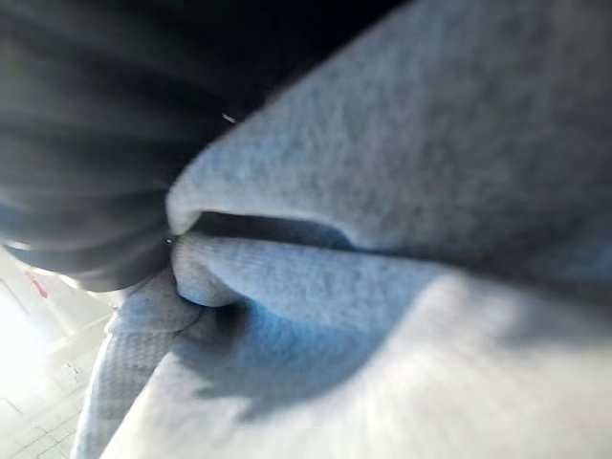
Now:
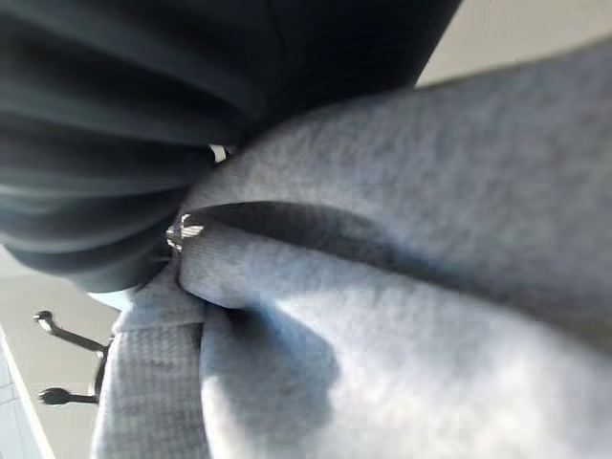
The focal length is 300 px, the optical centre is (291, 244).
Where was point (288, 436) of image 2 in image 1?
out of view
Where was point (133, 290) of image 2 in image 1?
on the gripper
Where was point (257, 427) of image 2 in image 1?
out of view
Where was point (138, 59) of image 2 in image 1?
on the gripper
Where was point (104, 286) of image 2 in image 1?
on the gripper
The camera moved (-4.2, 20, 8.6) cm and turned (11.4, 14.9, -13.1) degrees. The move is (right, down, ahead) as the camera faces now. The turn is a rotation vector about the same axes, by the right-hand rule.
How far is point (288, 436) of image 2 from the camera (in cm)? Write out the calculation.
Same point in image 1: out of view, so can't triangulate
Depth by eye ≈ 6.7 cm
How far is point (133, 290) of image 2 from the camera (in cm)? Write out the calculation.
Same point in image 1: it moves with the camera, so can't triangulate
Depth by eye ≈ 8.5 cm
